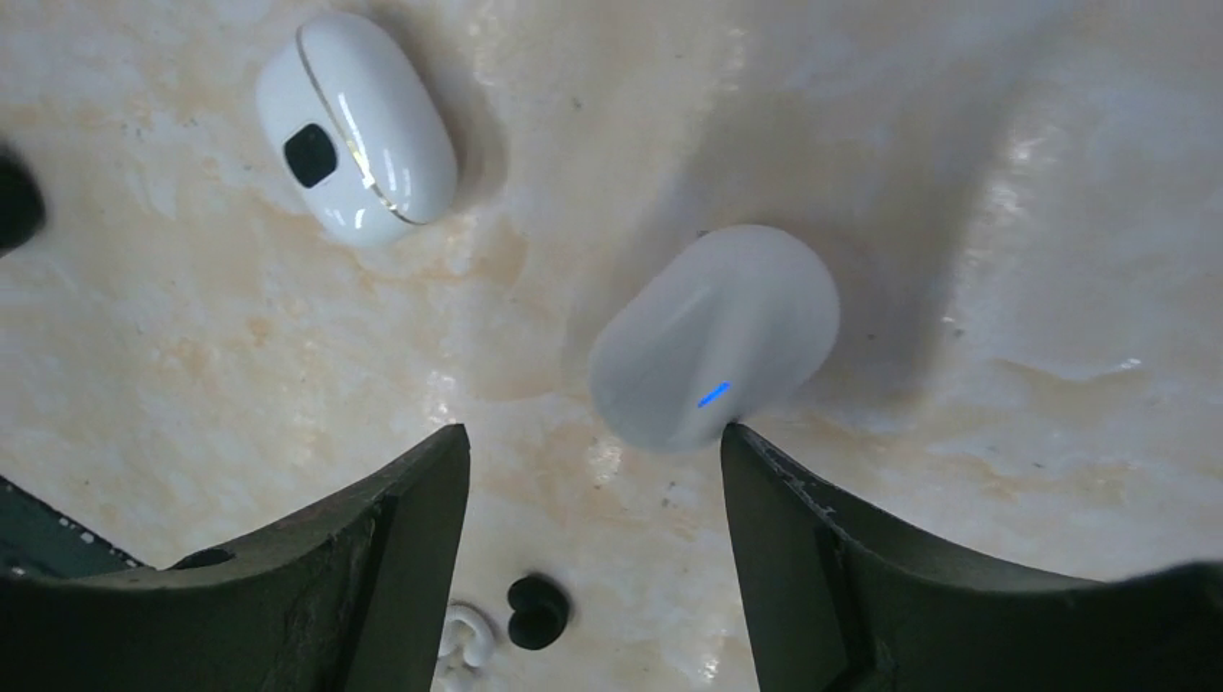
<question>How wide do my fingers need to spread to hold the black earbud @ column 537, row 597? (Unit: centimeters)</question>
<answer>2.0 centimeters</answer>
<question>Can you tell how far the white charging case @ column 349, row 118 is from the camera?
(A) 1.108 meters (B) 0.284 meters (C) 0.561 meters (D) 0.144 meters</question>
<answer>D</answer>
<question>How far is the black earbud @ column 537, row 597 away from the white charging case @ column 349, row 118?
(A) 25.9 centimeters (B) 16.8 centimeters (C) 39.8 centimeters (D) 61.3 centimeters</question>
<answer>B</answer>
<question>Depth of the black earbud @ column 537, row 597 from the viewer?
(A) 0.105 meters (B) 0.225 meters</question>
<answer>B</answer>
